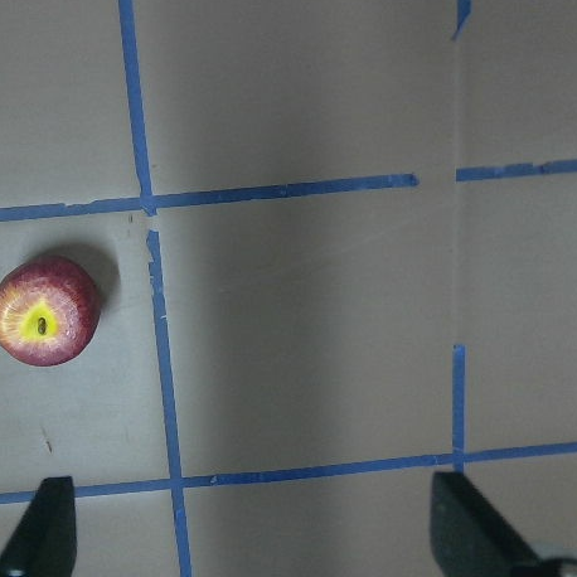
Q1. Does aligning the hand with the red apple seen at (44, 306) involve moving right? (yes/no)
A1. no

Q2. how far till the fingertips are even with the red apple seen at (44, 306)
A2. 23.6 cm

